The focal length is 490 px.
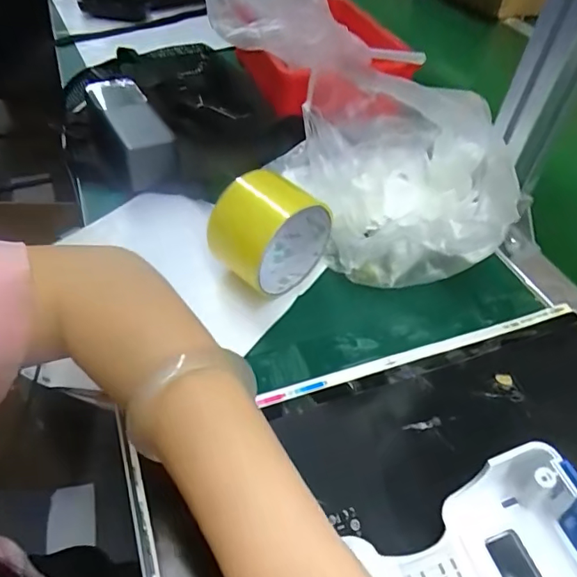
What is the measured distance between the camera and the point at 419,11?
3.453ft

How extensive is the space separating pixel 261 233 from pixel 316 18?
0.343 m

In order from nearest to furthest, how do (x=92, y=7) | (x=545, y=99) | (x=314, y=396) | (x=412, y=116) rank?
(x=314, y=396), (x=545, y=99), (x=412, y=116), (x=92, y=7)

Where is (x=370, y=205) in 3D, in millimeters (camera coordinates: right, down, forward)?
(69, -69, 405)

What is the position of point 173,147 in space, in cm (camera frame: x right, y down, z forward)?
(-11.2, -13.6, 46.9)

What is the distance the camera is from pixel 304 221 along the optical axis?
0.409m

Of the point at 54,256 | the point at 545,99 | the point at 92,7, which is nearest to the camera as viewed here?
the point at 54,256

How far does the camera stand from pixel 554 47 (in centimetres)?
35.7

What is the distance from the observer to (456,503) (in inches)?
10.48

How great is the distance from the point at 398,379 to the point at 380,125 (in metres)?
0.229

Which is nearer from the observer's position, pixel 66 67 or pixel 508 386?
pixel 508 386

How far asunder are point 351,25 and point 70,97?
0.370 metres

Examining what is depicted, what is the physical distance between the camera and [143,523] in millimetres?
268

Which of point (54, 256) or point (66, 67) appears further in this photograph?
point (66, 67)

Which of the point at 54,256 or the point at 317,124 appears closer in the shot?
the point at 54,256

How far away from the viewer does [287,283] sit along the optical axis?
1.302 ft

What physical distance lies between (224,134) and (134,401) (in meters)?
0.383

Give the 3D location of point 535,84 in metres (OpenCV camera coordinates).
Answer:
(0.191, -0.158, 0.376)

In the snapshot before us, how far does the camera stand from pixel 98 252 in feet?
0.910

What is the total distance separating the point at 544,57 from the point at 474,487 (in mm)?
314

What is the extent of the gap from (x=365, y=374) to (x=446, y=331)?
0.081 metres

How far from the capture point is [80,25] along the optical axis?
2.807 ft

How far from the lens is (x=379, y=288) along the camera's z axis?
15.57 inches
